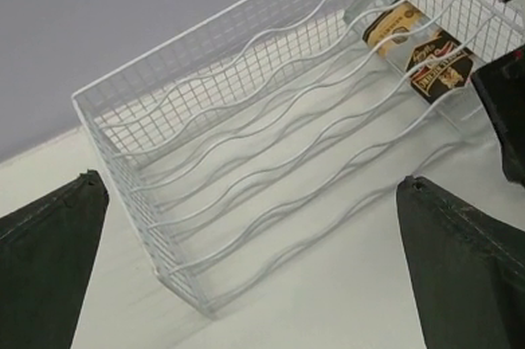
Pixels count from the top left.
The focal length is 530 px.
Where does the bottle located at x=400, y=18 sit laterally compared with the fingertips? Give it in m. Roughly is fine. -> right: 0.14 m
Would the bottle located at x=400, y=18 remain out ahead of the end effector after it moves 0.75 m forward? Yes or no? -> no
